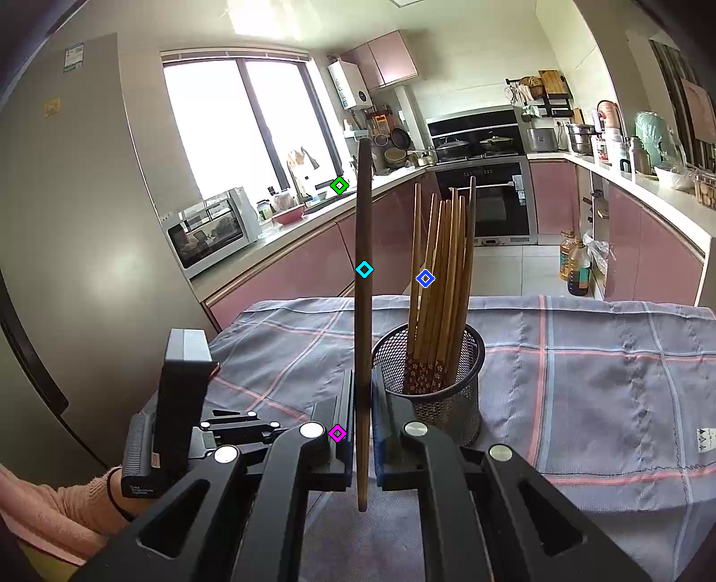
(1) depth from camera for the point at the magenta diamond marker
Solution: 79 mm.
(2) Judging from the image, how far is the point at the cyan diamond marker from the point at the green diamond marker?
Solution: 2200 mm.
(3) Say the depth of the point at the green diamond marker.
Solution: 2052 mm.
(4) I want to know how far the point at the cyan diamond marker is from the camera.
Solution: 89 mm.
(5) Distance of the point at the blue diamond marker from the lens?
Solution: 227 mm.
